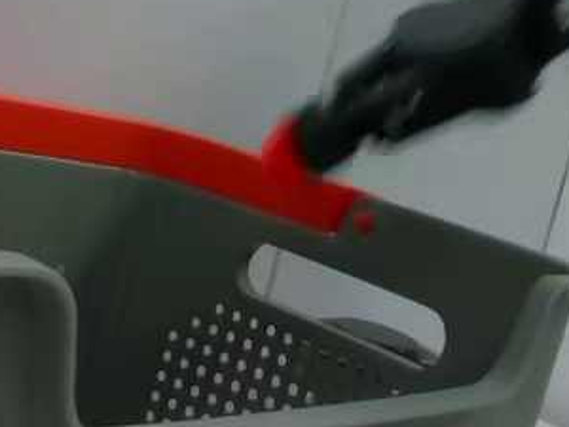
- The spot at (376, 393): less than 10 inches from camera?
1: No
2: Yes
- 1
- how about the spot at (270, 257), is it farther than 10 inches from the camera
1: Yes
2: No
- 1
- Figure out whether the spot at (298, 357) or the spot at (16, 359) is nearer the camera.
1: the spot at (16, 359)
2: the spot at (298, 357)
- 1
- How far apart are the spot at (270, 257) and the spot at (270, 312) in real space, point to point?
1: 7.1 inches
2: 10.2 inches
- 1
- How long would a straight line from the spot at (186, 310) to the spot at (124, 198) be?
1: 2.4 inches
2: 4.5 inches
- 1
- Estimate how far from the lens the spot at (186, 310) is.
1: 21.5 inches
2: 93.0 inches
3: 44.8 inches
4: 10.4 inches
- 1
